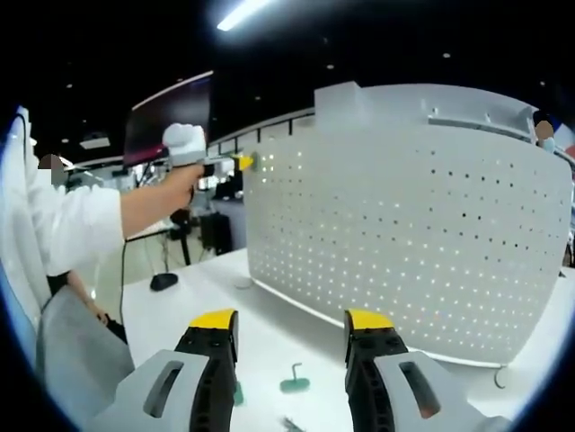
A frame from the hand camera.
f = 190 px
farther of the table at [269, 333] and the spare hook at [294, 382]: The table.
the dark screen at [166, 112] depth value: 60 cm.
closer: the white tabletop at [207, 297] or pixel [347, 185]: Pixel [347, 185].
